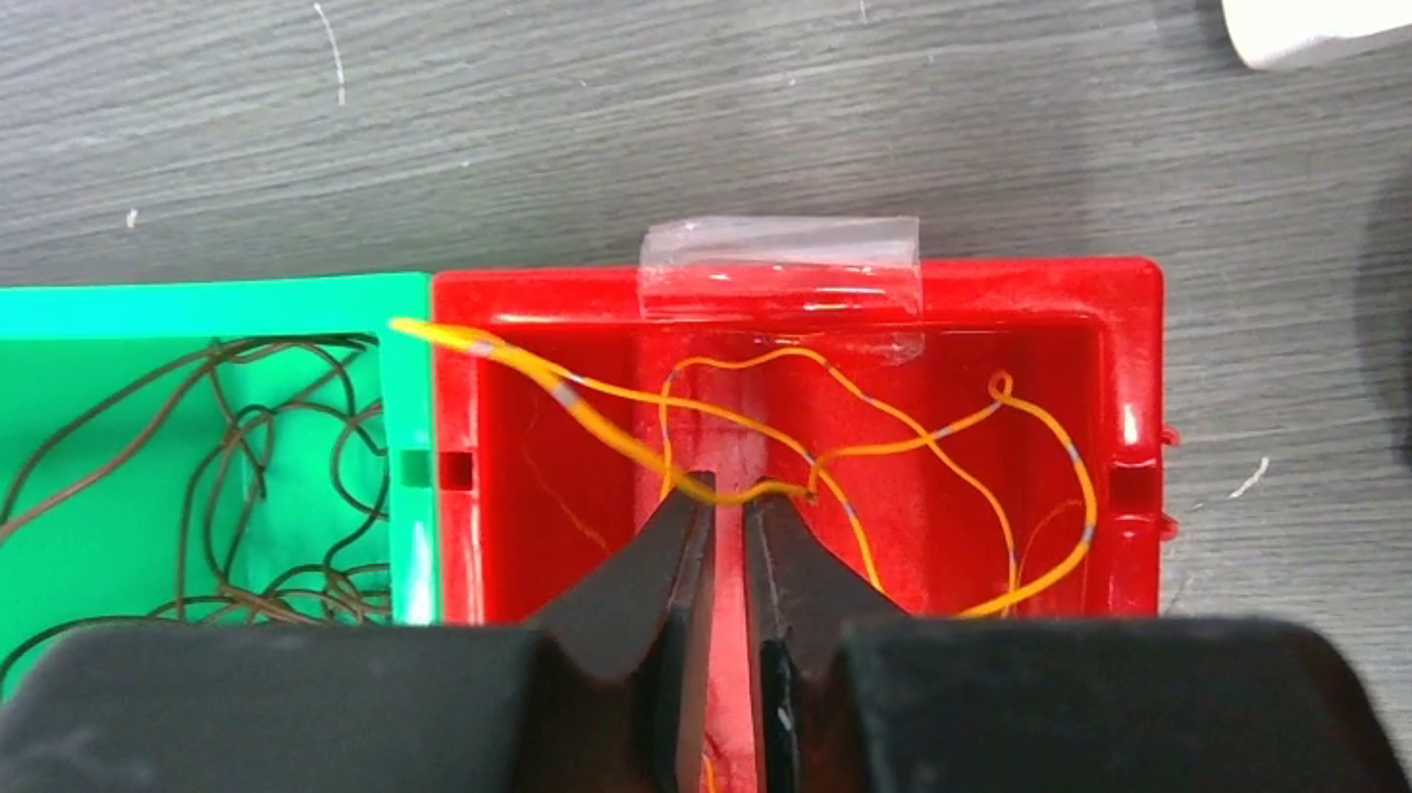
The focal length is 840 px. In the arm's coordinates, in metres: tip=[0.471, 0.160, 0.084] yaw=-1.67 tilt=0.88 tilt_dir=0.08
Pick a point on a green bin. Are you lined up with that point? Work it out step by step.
Green bin: at (166, 314)
Going straight down, the gripper lands at: (783, 460)
Offset right in the picture ~ -0.105 m
Offset up in the picture ~ 0.033 m
Picture right, in the arm's axes = (cos(yaw), sin(yaw)) = (cos(-1.67), sin(-1.67)) = (-0.099, -0.995)
Picture up, in the arm's axes = (-sin(yaw), cos(yaw)) = (0.995, -0.099)
Move = offset right * picture right + offset up * picture up = -0.105 * (-0.099, -0.995) + 0.033 * (0.995, -0.099) = (0.043, 0.101) m
Target = tip + move = (0.471, 0.160) + (0.043, 0.101) = (0.514, 0.261) m
Distance to move = sqrt(0.043**2 + 0.101**2) = 0.110 m
Lined up (within 0.02 m)? 0.110 >= 0.02, so no
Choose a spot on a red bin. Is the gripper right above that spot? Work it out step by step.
Red bin: at (1131, 383)
Going straight down, the gripper lands at: (783, 460)
Offset right in the picture ~ 0.065 m
Offset up in the picture ~ 0.020 m
Picture right, in the arm's axes = (cos(yaw), sin(yaw)) = (cos(-1.67), sin(-1.67)) = (-0.099, -0.995)
Picture up, in the arm's axes = (-sin(yaw), cos(yaw)) = (0.995, -0.099)
Move = offset right * picture right + offset up * picture up = 0.065 * (-0.099, -0.995) + 0.020 * (0.995, -0.099) = (0.013, -0.067) m
Target = tip + move = (0.471, 0.160) + (0.013, -0.067) = (0.484, 0.093) m
Distance to move = sqrt(0.013**2 + (-0.067)**2) = 0.068 m
Lined up (within 0.02 m)? 0.068 >= 0.02, so no
